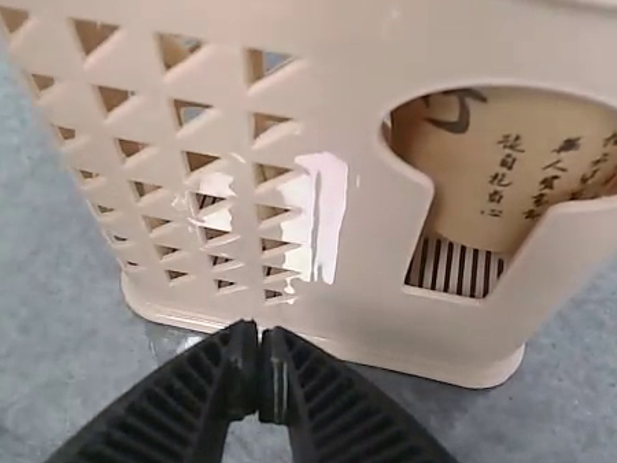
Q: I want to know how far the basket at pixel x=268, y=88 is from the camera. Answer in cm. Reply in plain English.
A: Maybe 11.0 centimeters.
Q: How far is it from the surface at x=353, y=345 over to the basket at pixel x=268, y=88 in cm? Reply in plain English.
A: Close to 11.9 centimeters.
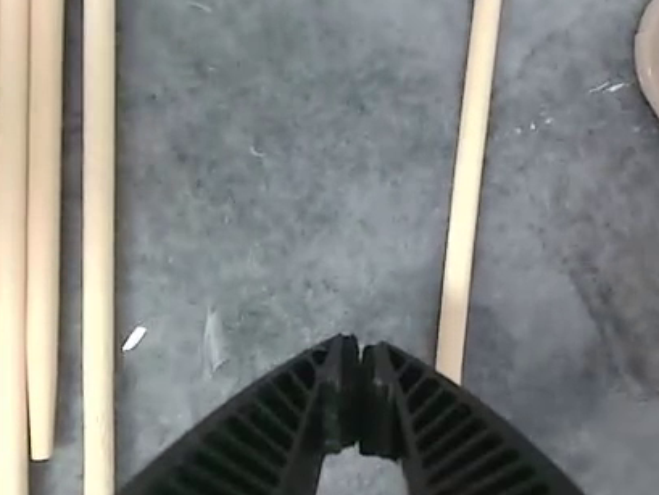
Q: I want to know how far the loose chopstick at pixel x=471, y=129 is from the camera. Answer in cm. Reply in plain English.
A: Maybe 15.4 centimeters.
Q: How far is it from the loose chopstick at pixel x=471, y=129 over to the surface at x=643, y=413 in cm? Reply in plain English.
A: Close to 7.8 centimeters.
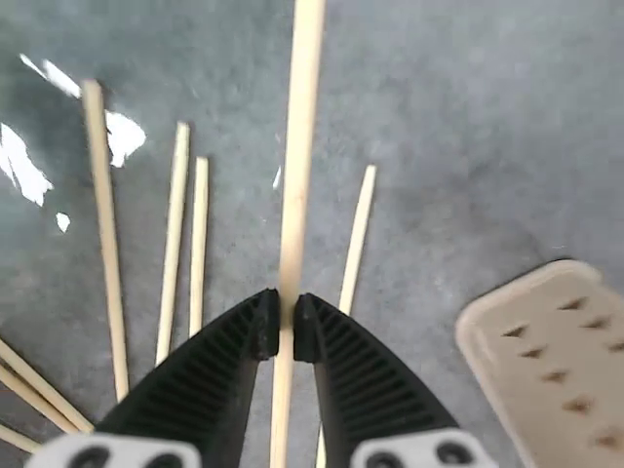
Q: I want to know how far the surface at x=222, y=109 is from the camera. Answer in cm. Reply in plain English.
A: Maybe 18.6 centimeters.
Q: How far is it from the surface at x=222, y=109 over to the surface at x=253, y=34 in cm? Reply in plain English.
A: Close to 3.2 centimeters.
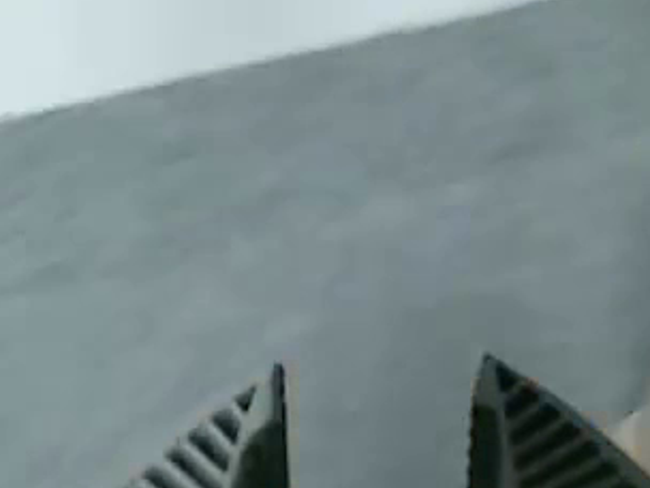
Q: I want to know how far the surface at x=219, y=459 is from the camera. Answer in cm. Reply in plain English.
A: Maybe 11.1 centimeters.
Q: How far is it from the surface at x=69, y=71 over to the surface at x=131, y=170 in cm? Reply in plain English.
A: Close to 7.5 centimeters.
